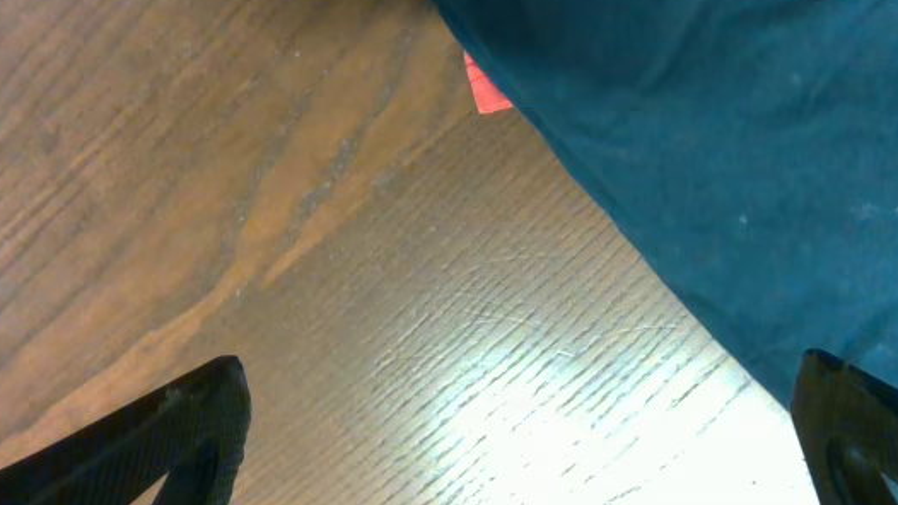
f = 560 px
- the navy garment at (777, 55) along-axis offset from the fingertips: 13.4 centimeters.
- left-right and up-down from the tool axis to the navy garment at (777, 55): 9.5 centimeters right, 3.5 centimeters up.
